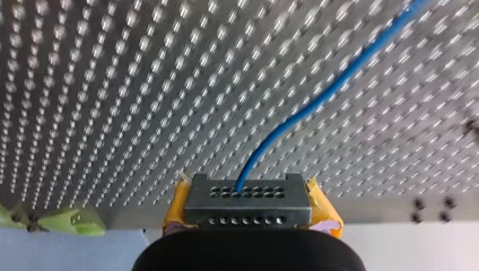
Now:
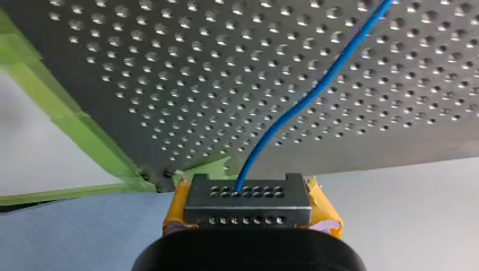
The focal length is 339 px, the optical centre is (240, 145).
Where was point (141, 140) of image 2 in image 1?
[3, 192]
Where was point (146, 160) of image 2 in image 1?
[13, 206]
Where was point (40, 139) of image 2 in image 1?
out of view
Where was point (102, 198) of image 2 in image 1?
out of view
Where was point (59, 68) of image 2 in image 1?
out of view
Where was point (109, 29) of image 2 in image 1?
out of view
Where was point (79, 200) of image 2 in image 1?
out of view
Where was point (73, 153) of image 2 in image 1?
out of view
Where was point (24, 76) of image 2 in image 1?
out of view
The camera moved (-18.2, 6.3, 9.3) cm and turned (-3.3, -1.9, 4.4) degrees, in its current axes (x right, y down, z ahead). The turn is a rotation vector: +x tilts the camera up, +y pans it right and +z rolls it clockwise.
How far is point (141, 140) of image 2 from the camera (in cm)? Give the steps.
Same point in image 1: (3, 192)
Lens distortion: small
Without the rotation = (3, 192) rotated by (3.3, 1.9, -4.4) degrees = (24, 188)
Disparity in x = 24 - 141 = -117 px
Pixels from centre = 24 - 240 = -216 px
Depth = (focal length × move right - pixels from centre × move ahead) / disparity = (339 × (-18.2) - (-216) × 9.3) / (-117) = (-6169.8 - (-2008.8)) / (-117) = -4161 / (-117) = 35.6 cm
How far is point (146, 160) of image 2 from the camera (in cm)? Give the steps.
Same point in image 1: (13, 206)
Lens distortion: small
Without the rotation = (13, 206) rotated by (3.3, 1.9, -4.4) degrees = (35, 201)
Disparity in x = 35 - 146 = -111 px
Pixels from centre = 35 - 240 = -205 px
Depth = (focal length × move right - pixels from centre × move ahead) / disparity = (339 × (-18.2) - (-205) × 9.3) / (-111) = (-6169.8 - (-1906.5)) / (-111) = -4263.3 / (-111) = 38.4 cm
